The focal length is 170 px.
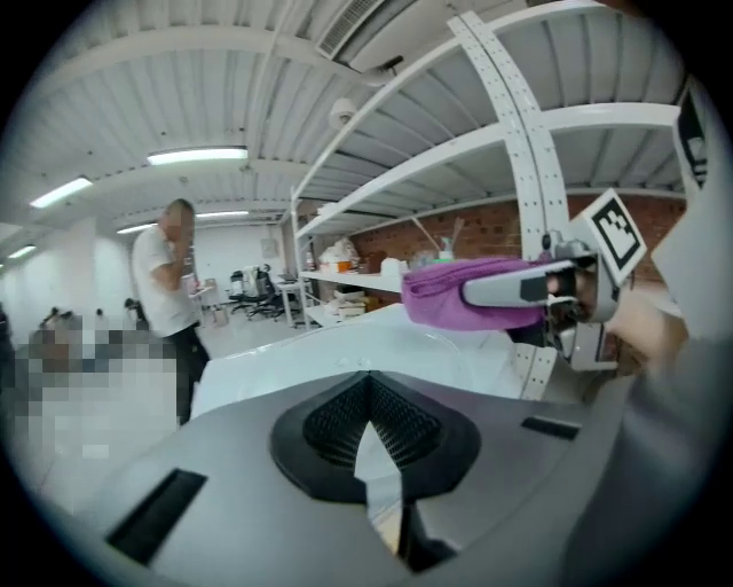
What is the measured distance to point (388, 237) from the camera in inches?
62.70

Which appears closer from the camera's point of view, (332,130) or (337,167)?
(337,167)

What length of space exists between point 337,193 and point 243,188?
2.962m

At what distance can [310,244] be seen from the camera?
6.540 feet

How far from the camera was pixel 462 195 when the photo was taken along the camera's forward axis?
2.730 ft

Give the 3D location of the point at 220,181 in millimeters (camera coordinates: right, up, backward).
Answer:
(-2860, 2090, -2454)

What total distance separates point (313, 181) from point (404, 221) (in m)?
0.905

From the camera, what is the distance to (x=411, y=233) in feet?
4.547

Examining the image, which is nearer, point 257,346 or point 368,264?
point 368,264

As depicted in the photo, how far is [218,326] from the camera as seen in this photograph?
10.043ft

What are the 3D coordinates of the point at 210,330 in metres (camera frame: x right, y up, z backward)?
(-3.238, -0.888, -2.805)

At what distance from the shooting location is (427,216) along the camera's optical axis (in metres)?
1.196

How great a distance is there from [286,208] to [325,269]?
3.972 meters

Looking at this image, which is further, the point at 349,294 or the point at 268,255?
the point at 268,255

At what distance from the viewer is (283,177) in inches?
119.17

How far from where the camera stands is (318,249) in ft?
8.903

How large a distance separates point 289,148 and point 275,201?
237.6 centimetres
